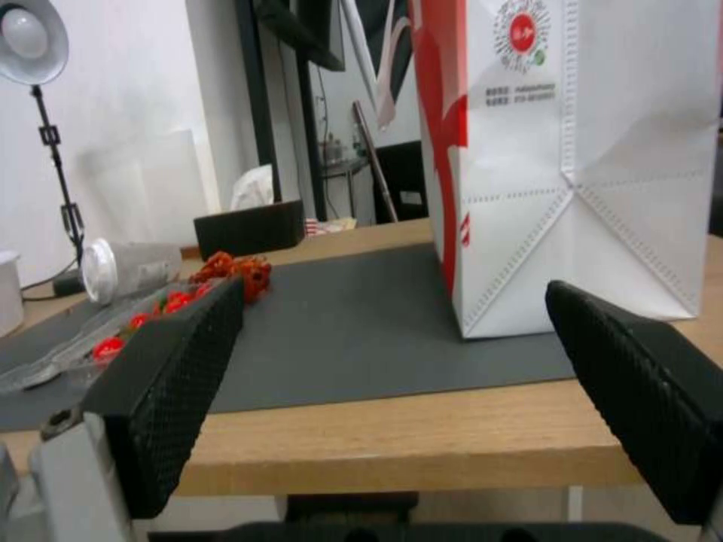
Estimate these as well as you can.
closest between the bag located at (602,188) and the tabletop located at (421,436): The tabletop
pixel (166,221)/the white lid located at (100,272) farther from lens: Pixel (166,221)
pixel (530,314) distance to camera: 31.7 centimetres
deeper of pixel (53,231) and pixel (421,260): Pixel (53,231)
